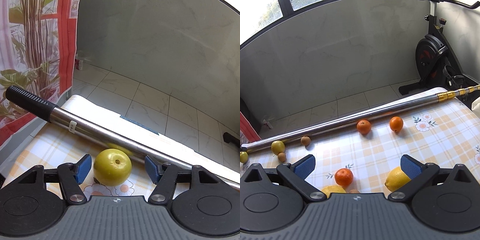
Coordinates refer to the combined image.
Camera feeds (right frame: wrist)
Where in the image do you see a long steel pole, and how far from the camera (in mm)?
(339, 125), 388 mm

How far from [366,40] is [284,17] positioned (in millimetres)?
859

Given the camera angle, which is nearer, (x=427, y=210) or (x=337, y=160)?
(x=427, y=210)

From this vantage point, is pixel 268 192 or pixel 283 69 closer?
pixel 268 192

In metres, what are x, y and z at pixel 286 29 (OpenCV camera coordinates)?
(-0.644, -0.807, 0.889)

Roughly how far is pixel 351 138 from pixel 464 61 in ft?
3.65

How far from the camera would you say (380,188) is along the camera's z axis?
0.25 m

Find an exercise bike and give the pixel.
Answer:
(432, 60)

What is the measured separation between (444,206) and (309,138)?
14.98 inches

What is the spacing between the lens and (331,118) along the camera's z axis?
125.1 cm

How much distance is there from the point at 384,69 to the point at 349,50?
40.4cm

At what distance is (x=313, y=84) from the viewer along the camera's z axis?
1.30m

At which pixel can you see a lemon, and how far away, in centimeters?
[395, 180], 20.9 centimeters

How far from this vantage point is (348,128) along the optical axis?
395 millimetres

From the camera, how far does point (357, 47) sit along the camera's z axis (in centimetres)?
113.8

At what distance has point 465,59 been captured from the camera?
0.79 meters

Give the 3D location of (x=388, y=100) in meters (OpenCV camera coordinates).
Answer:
(0.262, -0.182, 1.260)

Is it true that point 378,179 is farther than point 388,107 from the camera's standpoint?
No

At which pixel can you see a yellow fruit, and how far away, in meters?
(278, 147), 0.353 meters

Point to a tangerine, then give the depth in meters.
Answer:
(343, 176), 0.253 meters

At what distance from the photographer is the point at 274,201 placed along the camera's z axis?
0.04 meters

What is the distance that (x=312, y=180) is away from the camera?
290 millimetres
